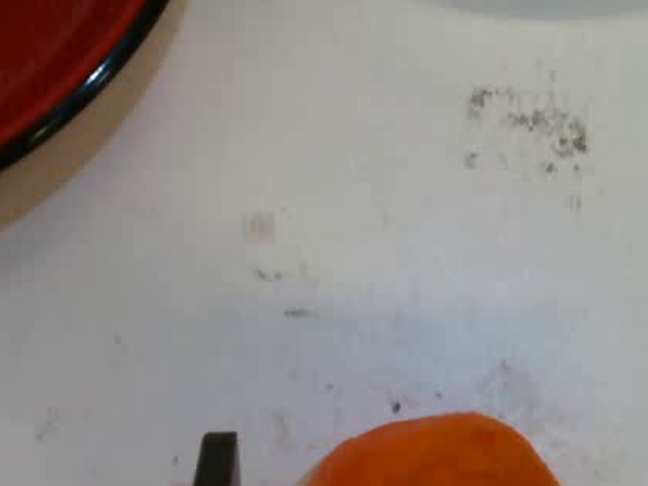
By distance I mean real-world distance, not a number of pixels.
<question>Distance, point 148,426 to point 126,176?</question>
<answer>Around 7.0 cm</answer>
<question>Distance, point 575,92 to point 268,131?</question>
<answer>Around 8.7 cm</answer>
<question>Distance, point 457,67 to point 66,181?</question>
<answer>Around 11.5 cm</answer>
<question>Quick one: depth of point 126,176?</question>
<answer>Around 26.2 cm</answer>
